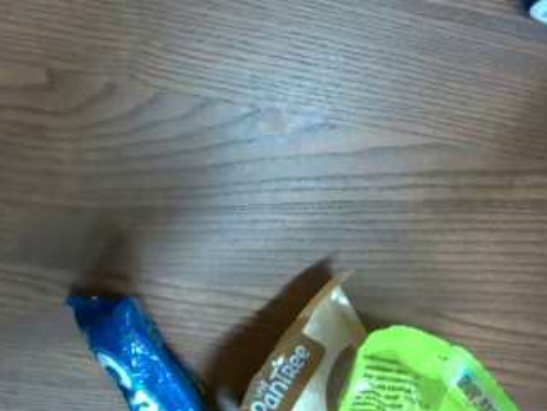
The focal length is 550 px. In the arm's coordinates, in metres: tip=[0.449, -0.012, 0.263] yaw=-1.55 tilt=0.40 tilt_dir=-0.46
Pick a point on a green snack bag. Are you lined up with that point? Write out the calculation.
Green snack bag: pixel (426, 405)
Where the gripper would land: (182, 206)
Gap right in the image ≈ 0.134 m
Gap up in the image ≈ -0.106 m
Image right, in the arm's axes = (cos(yaw), sin(yaw)) = (cos(-1.55), sin(-1.55)) = (0.021, -1.000)
Image up, in the arm's axes = (-sin(yaw), cos(yaw)) = (1.000, 0.021)
Move = gap right · image right + gap up · image up = 0.134 · (0.021, -1.000) + (-0.106) · (1.000, 0.021) = (-0.103, -0.136) m
Target = tip + move = (0.449, -0.012) + (-0.103, -0.136) = (0.346, -0.148) m
Distance to move = √((-0.103)² + (-0.136)²) = 0.171 m
Lined up (within 0.02 m)? 0.171 ≥ 0.02, so no
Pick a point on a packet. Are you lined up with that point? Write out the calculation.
Packet: pixel (157, 383)
Where the gripper would land: (182, 206)
Gap right in the image ≈ -0.017 m
Gap up in the image ≈ -0.101 m
Image right, in the arm's axes = (cos(yaw), sin(yaw)) = (cos(-1.55), sin(-1.55)) = (0.021, -1.000)
Image up, in the arm's axes = (-sin(yaw), cos(yaw)) = (1.000, 0.021)
Move = gap right · image right + gap up · image up = -0.017 · (0.021, -1.000) + (-0.101) · (1.000, 0.021) = (-0.101, 0.015) m
Target = tip + move = (0.449, -0.012) + (-0.101, 0.015) = (0.348, 0.003) m
Distance to move = √((-0.101)² + 0.015²) = 0.102 m
Lined up (within 0.02 m)? 0.102 ≥ 0.02, so no
